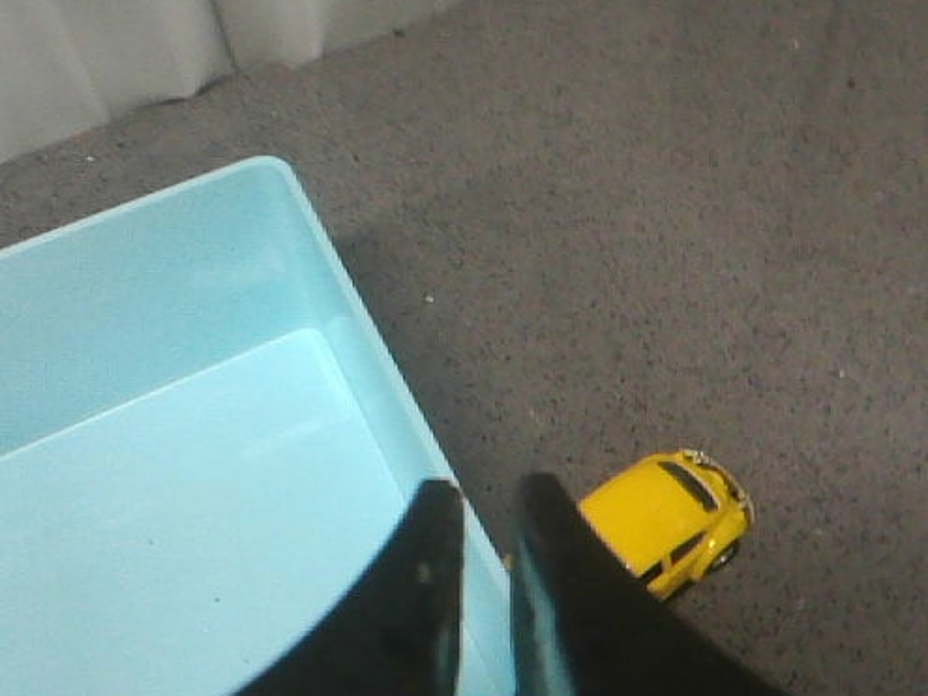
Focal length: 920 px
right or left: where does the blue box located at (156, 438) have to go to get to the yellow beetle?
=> right
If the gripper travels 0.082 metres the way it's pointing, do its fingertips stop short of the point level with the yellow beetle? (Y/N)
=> Y
